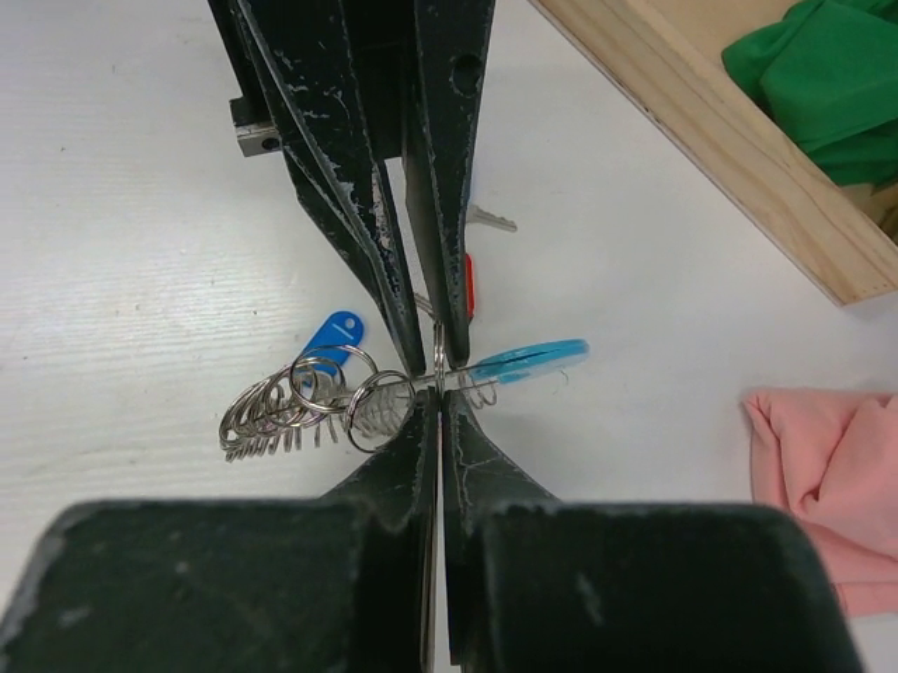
Question: How close are the fingertips to the blue-tagged key at pixel <344, 328>, distance-wise?
Answer: Approximately 171 mm

